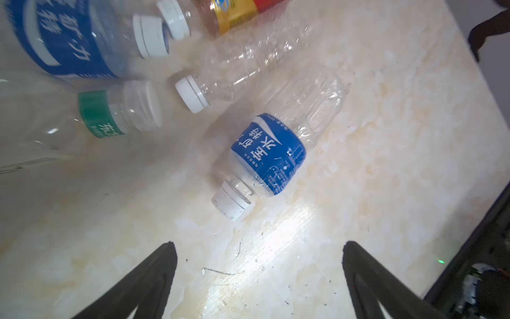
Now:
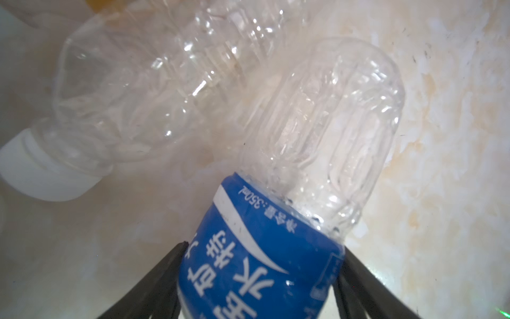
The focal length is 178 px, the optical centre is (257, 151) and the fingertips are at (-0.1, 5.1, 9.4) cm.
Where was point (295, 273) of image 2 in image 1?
[284, 144]
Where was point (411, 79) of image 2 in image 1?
[371, 84]
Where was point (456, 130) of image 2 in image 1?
[400, 120]
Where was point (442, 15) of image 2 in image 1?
[394, 49]
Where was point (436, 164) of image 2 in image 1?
[385, 138]
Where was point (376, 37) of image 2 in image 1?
[350, 58]
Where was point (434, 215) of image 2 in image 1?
[383, 169]
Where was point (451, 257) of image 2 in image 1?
[394, 199]
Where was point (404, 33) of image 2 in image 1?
[368, 57]
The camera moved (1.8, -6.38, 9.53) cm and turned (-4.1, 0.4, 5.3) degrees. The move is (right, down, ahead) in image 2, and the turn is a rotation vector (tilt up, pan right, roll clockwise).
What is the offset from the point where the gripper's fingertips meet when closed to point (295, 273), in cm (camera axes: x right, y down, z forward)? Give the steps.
In image 1: (284, 144)
Lens distortion: small
Corrected for the turn = (284, 144) rotated by (4.1, -0.4, -5.3) degrees = (282, 129)
Disparity in y = 129 - 273 = -144 px
Pixels from centre = 129 - 151 = -22 px
Depth = (focal length × move down - pixels from centre × move ahead) / disparity = (178 × (-6.38) - (-22) × 9.53) / (-144) = (-1135.64 - (-209.66)) / (-144) = -925.98 / (-144) = 6.4 cm
Right of the camera ≈ 1.4 cm
Down from the camera ≈ 4.1 cm
Offset = (right, down, depth) - fingertips = (1.4, 4.1, 6.4) - (-0.1, 5.1, 9.4) = (1.5, -1.0, -3.0) cm
If I closed now, would that point be between the fingertips? no
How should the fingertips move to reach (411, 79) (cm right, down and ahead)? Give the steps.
In image 1: (371, 84)
Lens distortion: small
Corrected for the turn = (371, 84) rotated by (4.1, -0.4, -5.3) degrees = (365, 59)
Disparity in x = 365 - 411 = -46 px
Pixels from centre = 365 - 257 = 108 px
Depth = (focal length × move right - pixels from centre × move ahead) / disparity = (178 × 1.8 - 108 × 9.53) / (-46) = (320.4 - 1029.24) / (-46) = -708.84 / (-46) = 15.4 cm
Right of the camera ≈ 13.3 cm
Down from the camera ≈ -5.9 cm
Offset = (right, down, depth) - fingertips = (13.3, -5.9, 15.4) - (-0.1, 5.1, 9.4) = (13.4, -11.0, 6.0) cm
If I closed now, would that point be between the fingertips? no
